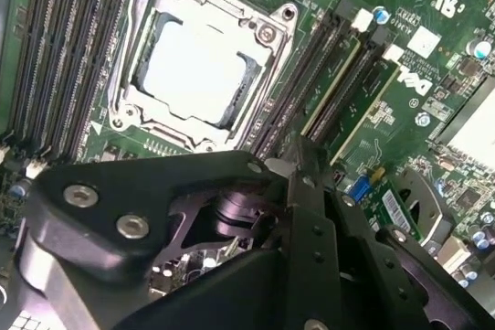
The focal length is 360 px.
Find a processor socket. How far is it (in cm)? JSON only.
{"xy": [202, 59], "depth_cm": 17.7}
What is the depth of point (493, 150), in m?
0.201
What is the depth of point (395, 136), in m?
0.207
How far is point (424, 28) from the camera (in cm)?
17.8
